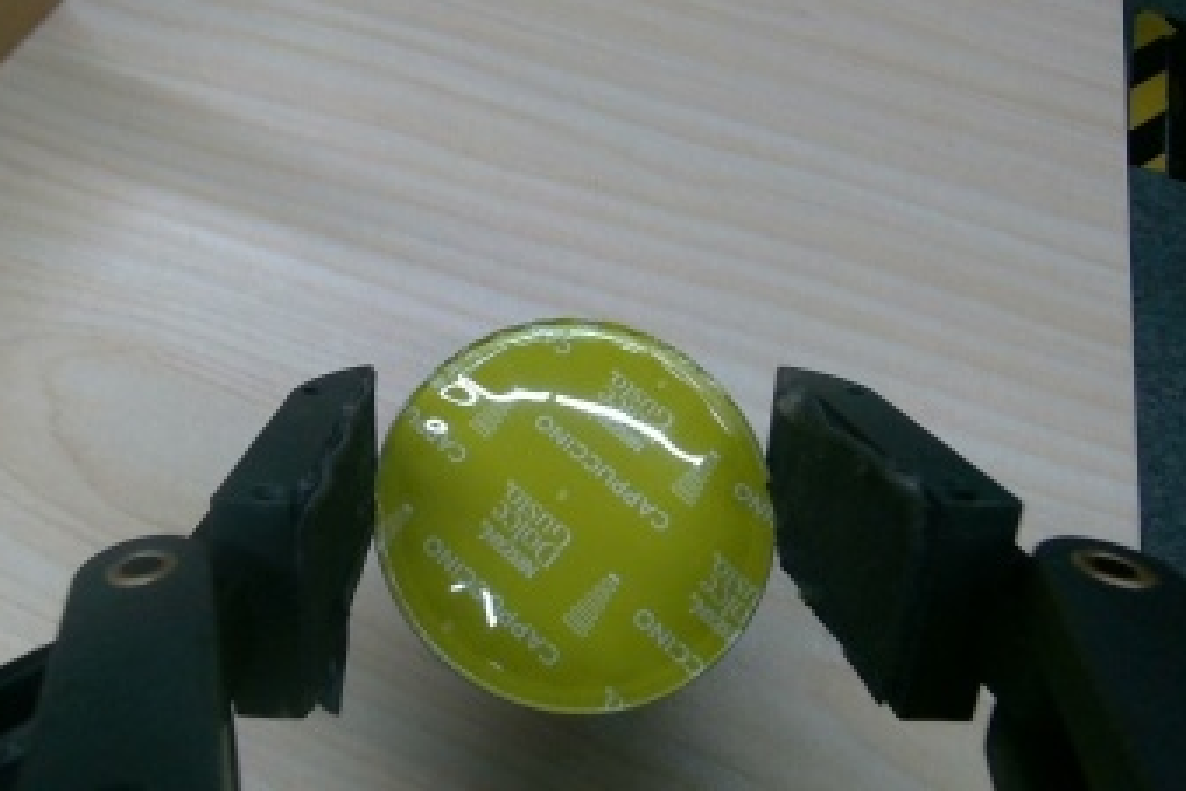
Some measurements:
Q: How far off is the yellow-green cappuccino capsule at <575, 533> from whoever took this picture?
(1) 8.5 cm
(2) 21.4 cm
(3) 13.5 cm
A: 1
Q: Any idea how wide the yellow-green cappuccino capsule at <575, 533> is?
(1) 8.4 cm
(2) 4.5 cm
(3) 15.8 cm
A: 2
